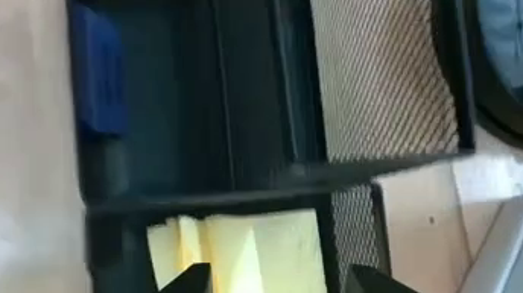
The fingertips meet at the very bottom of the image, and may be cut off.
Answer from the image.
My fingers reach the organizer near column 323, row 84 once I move 1.1 inches to the right, 1.1 inches up and 5.4 inches forward.
